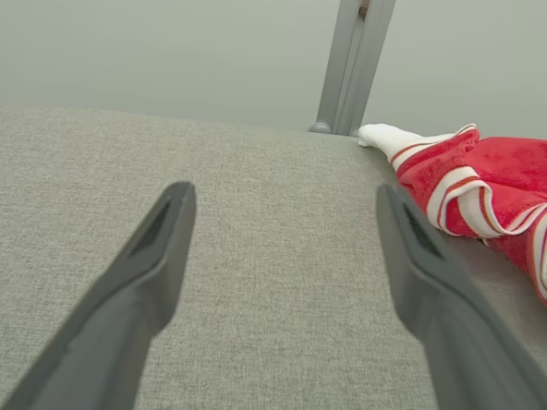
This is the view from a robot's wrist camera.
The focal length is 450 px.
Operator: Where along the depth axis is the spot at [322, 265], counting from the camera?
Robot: 28.3 cm.
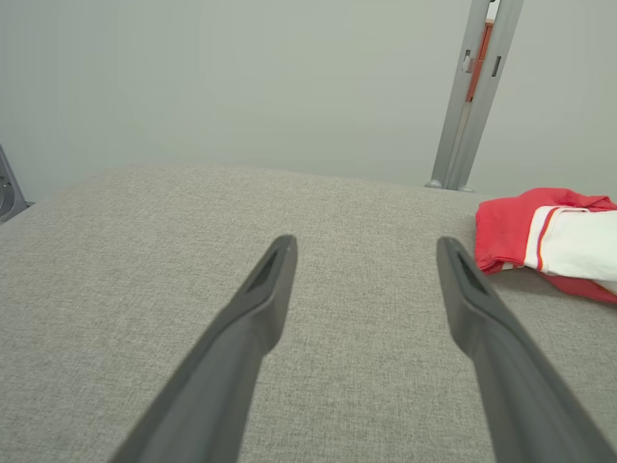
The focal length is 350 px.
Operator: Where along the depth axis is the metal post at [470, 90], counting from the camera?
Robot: 62.5 cm.
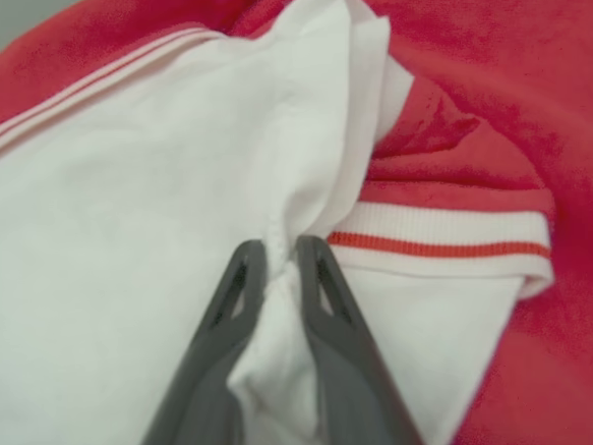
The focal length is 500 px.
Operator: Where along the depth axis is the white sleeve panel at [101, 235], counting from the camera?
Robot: 10.7 cm.
